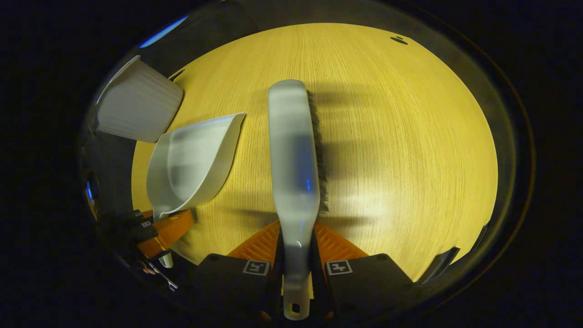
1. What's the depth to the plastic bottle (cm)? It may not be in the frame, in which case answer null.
null
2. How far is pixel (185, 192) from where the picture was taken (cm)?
approximately 19.9 cm
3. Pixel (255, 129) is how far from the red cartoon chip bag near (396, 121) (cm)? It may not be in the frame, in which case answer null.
null
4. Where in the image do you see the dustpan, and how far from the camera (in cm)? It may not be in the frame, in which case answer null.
(191, 164), 20.3 cm
